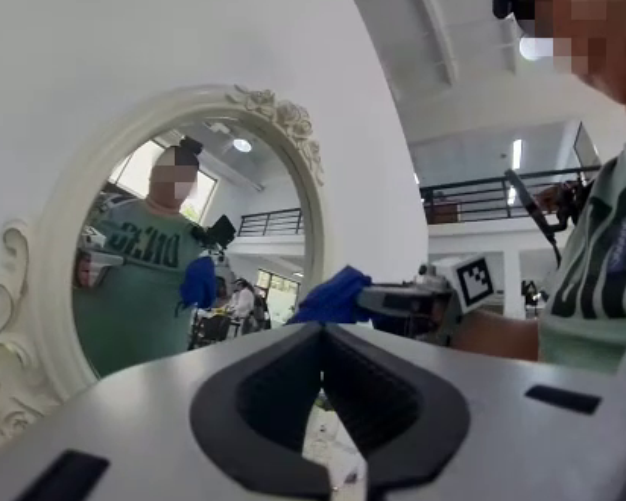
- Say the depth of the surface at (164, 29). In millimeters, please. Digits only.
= 233
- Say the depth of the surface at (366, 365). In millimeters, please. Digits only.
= 83
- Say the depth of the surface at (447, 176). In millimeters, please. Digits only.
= 5042
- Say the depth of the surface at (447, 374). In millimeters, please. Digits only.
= 65
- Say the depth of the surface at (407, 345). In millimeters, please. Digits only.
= 90
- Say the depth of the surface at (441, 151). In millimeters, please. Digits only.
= 4751
